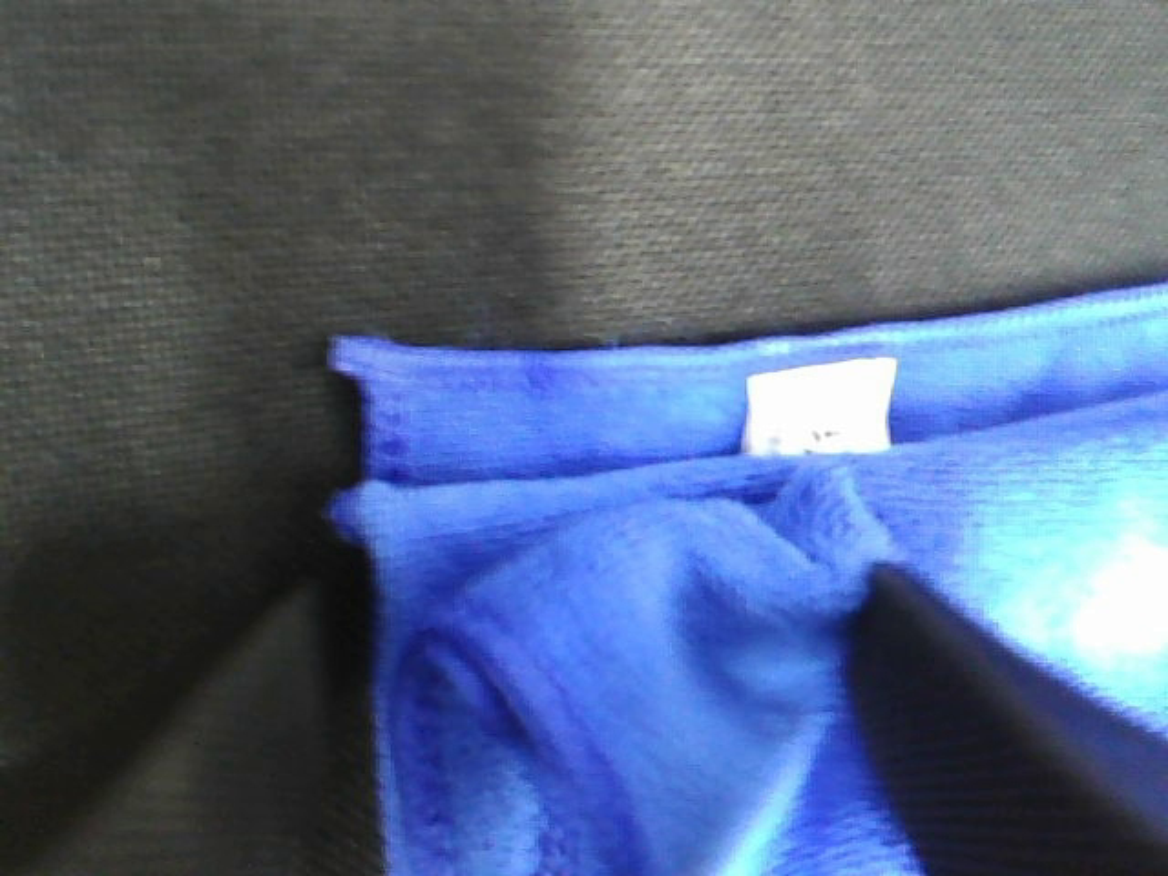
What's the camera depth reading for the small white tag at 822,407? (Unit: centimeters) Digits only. 13.3
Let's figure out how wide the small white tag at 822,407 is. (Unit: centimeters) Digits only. 1.3
